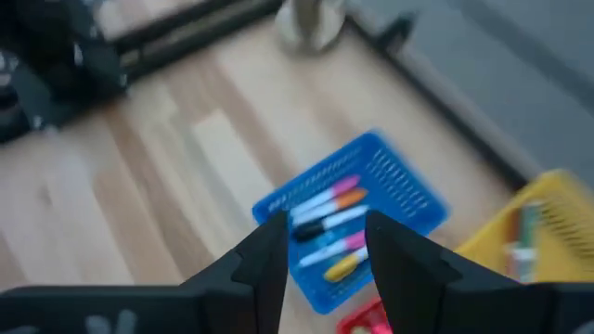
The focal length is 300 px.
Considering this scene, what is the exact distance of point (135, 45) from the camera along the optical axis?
0.409 metres

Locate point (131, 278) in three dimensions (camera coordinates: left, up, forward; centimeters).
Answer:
(17.1, -11.3, 30.6)

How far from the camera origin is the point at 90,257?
12.37 inches

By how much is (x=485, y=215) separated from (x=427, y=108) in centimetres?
15.0

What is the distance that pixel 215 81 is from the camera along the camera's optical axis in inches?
16.01

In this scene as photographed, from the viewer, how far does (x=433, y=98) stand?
384 mm

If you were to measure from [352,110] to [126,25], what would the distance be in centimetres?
35.2

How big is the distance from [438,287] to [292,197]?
25.2 cm

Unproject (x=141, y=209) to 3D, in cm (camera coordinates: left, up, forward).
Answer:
(17.5, -4.6, 33.5)

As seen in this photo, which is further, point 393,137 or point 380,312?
point 393,137

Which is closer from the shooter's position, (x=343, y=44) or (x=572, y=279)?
(x=572, y=279)

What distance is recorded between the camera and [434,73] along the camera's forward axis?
40.2 centimetres

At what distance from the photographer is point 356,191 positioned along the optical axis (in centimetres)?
33.5

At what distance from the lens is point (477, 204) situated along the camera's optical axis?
13.47 inches

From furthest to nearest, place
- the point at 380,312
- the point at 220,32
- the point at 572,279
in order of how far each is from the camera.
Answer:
the point at 220,32, the point at 572,279, the point at 380,312

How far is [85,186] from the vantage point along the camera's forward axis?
13.59 inches

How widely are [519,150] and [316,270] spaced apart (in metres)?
0.298

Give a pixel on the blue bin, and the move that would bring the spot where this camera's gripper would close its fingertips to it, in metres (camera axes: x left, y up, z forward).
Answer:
(357, 218), offset (-0.055, -0.036, 0.218)
